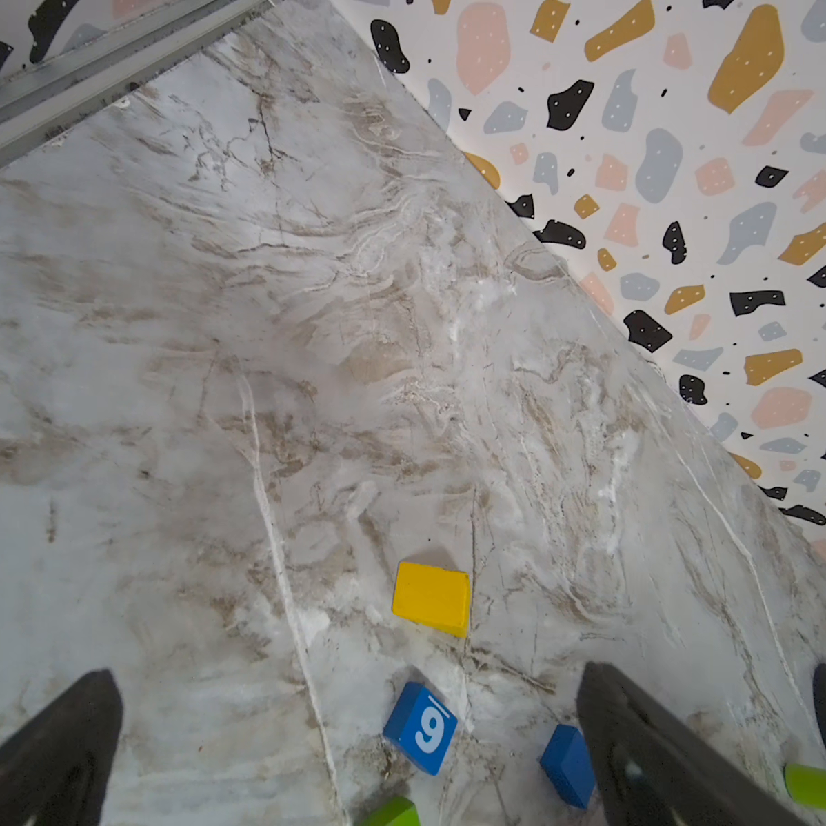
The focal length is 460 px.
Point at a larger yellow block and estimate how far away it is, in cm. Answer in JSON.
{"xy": [432, 591], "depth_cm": 27.4}
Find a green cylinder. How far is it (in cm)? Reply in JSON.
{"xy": [818, 787], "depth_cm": 40.9}
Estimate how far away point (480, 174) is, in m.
0.501
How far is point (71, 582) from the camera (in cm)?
20.2
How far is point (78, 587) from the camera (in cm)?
20.3
